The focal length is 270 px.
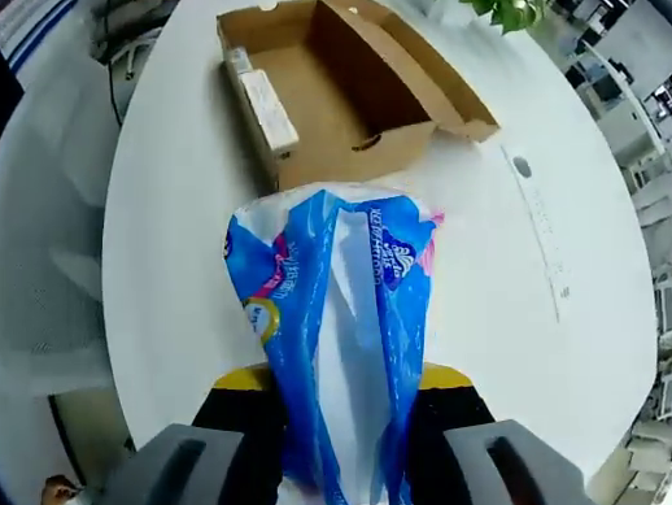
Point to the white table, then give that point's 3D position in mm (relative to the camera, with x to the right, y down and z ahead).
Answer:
(186, 275), at (-150, 24, 245)

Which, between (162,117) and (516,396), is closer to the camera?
(516,396)

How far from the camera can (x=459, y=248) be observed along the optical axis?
0.961ft

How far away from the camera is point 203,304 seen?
0.241 meters

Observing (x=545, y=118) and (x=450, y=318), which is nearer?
(x=450, y=318)

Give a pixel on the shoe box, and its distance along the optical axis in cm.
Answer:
(341, 81), 33.1 cm

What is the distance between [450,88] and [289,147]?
0.916 ft

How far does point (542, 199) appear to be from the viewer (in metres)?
0.339

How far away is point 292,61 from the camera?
333 millimetres

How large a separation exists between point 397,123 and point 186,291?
0.283 metres

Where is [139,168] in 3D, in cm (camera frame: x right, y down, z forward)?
(-24.6, -10.3, 26.5)

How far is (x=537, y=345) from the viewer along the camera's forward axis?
27.6cm

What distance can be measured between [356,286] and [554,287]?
38.5 cm

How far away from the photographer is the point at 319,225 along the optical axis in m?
0.083

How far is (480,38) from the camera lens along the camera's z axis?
18.46 inches

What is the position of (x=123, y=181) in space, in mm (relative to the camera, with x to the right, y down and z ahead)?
(-267, -87, 258)

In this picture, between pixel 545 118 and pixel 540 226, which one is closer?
pixel 540 226

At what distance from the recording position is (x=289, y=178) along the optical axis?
0.730 ft

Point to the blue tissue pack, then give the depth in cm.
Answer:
(335, 353), 7.4 cm

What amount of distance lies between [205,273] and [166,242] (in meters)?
0.059
